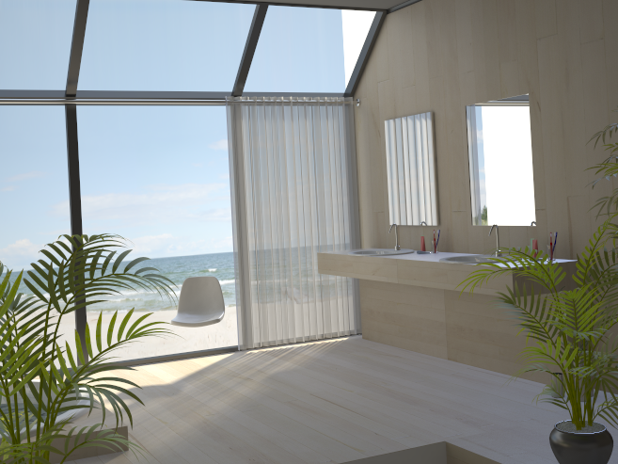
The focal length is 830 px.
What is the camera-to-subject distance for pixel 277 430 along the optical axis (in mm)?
4549

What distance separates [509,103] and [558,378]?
2445 mm

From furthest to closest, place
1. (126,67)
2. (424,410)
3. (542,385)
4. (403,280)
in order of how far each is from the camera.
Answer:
(126,67), (403,280), (542,385), (424,410)

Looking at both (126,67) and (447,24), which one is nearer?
(447,24)

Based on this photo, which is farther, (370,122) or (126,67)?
(126,67)

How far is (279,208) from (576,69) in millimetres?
2781

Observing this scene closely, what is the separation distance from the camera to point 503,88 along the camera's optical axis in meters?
5.65

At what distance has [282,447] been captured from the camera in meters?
4.24

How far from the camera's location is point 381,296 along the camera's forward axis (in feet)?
22.8

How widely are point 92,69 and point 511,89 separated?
12.4m

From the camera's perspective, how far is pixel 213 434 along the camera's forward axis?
453 cm

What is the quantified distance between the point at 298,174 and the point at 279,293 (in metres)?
1.01

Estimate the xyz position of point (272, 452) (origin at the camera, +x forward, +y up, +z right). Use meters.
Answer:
(4.17, -1.08, -0.18)

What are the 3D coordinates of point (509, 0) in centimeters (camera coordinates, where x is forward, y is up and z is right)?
(553, 155, 134)

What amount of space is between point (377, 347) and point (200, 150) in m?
10.8

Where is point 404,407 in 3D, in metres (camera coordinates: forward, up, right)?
(4.93, -1.01, 0.55)

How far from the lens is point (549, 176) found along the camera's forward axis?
533 cm

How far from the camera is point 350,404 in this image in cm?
504

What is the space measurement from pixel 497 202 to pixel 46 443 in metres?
3.91

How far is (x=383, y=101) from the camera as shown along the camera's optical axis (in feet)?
22.8

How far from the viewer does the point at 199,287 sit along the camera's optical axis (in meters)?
6.47

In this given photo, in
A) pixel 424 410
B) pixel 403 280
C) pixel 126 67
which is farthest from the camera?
pixel 126 67
